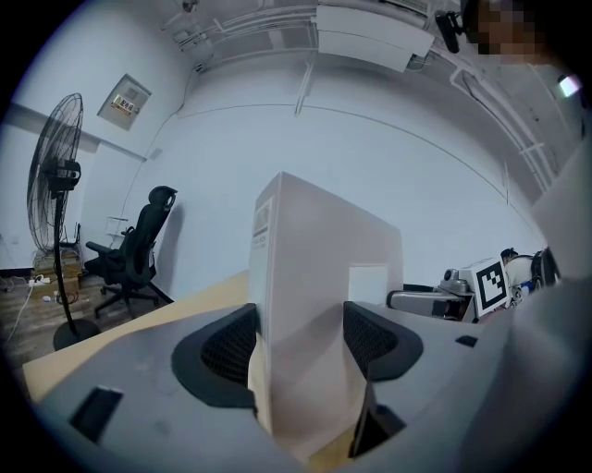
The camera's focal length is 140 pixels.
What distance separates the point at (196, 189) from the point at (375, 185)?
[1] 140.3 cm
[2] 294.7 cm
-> [1] 140.3 cm
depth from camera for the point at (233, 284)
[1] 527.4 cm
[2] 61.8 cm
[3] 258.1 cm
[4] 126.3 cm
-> [2] 61.8 cm
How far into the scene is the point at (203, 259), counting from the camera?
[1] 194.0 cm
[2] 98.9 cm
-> [2] 98.9 cm
